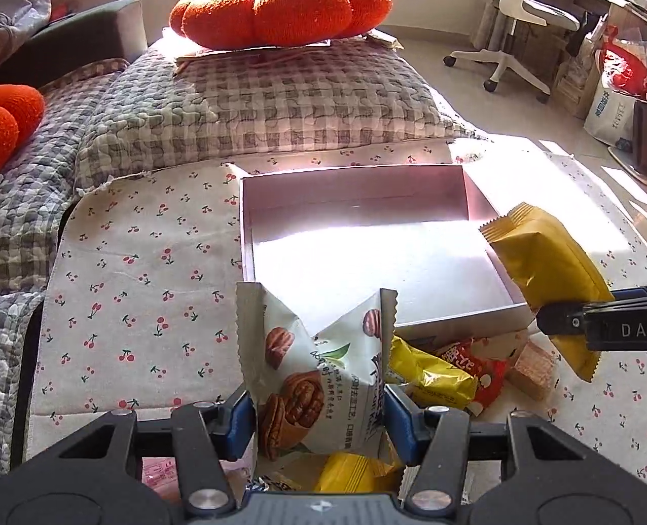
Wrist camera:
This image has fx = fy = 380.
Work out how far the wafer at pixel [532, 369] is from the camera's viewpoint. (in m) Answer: around 0.267 m
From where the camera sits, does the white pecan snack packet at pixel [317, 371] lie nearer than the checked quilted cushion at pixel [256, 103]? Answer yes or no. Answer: yes
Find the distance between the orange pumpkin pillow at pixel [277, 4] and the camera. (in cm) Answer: around 42.6 cm
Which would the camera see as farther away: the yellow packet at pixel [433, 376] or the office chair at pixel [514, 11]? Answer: the office chair
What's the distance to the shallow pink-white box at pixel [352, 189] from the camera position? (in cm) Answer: around 41.2 cm
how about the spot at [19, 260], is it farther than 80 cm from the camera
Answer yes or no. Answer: no
